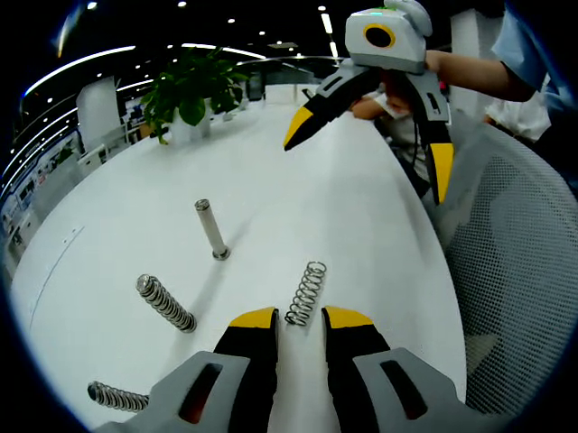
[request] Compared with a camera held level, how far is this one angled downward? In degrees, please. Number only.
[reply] 39
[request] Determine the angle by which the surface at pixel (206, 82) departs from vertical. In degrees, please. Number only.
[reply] 12
